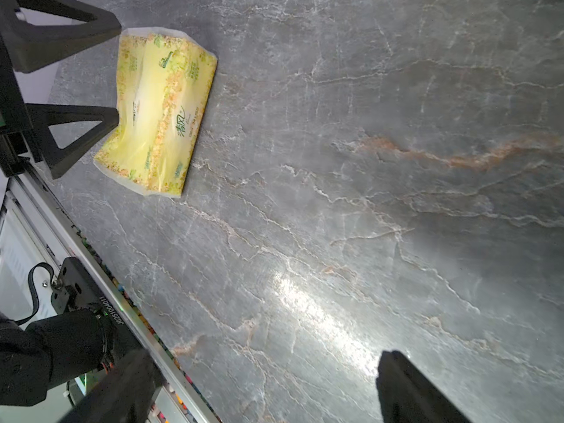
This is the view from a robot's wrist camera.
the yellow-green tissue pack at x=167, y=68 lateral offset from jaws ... 0.083m left
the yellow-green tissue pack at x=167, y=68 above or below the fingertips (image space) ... above
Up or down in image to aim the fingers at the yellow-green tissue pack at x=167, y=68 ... up
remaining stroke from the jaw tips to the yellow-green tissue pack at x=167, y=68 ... 0.202m
